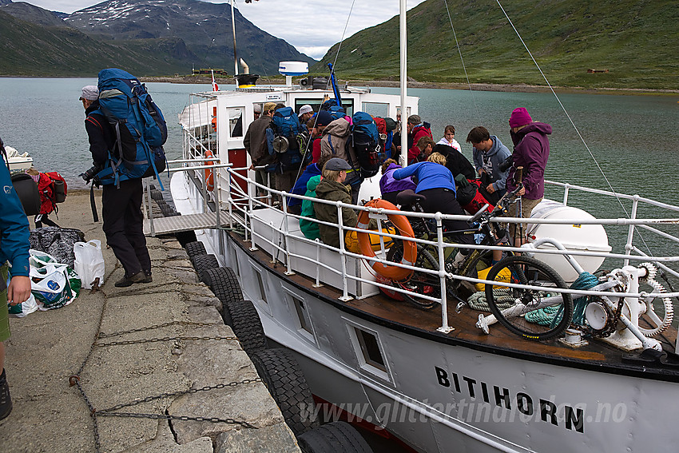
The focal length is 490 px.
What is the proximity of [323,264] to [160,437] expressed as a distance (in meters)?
2.81

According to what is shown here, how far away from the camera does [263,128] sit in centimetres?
802

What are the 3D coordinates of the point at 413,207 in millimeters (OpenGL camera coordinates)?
(768, 199, -5078)

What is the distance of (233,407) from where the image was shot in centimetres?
372

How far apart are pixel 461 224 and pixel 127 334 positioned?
3486 millimetres

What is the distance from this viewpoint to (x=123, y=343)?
4.59m

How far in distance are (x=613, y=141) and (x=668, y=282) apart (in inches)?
1322

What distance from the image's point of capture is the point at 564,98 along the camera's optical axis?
73875mm

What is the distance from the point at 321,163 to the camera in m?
6.79

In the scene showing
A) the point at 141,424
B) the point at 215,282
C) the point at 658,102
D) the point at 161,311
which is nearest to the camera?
the point at 141,424

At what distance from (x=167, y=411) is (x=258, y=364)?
1.46 meters

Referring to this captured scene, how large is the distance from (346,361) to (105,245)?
4.41 meters

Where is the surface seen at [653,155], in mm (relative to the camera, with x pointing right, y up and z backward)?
(17880, 4054, -27875)

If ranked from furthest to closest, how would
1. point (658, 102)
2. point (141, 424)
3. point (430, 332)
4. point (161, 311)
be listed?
point (658, 102), point (161, 311), point (430, 332), point (141, 424)

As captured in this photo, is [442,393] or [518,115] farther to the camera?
[518,115]

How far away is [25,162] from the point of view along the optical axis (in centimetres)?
902

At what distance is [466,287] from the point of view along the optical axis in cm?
504

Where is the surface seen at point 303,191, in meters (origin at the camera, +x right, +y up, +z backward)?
(-0.51, 0.50, -6.90)

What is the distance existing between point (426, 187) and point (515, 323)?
1.55 metres

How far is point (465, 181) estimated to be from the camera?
225 inches

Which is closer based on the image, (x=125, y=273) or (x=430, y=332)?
(x=430, y=332)

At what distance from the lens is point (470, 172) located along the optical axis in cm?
674

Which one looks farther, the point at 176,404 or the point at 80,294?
the point at 80,294
